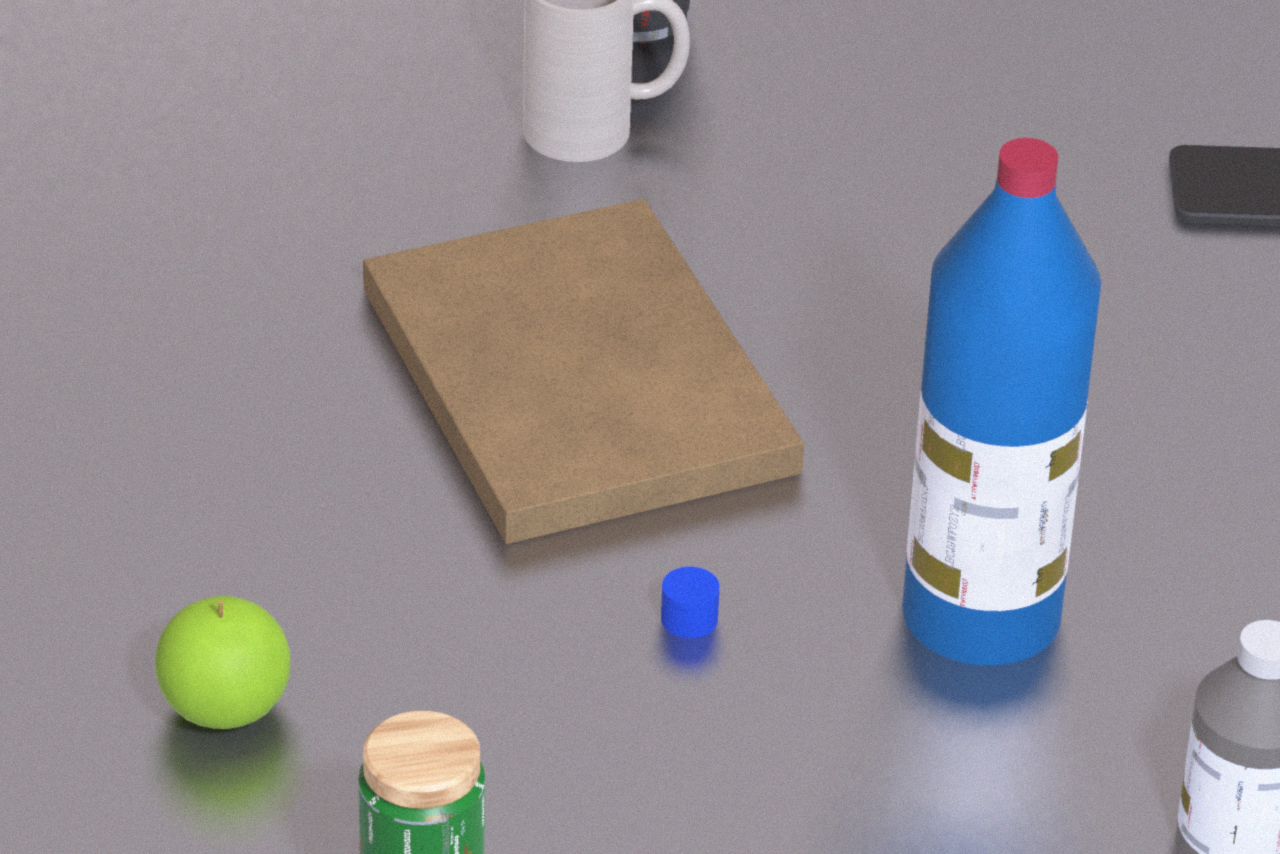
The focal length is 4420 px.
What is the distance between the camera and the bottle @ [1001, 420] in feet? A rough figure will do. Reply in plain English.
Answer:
In camera coordinates, the bottle @ [1001, 420] has a depth of 8 feet.
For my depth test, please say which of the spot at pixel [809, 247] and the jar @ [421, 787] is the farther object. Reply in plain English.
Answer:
Of the spot at pixel [809, 247] and the jar @ [421, 787], the one farther from the camera is the spot at pixel [809, 247].
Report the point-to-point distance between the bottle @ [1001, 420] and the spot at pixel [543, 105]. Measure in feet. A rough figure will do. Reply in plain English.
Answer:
The segment joining the bottle @ [1001, 420] and the spot at pixel [543, 105] has a length of 2 feet.
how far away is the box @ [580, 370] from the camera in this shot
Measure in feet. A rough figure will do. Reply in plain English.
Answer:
The picture puts the box @ [580, 370] at a depth of 8 feet.
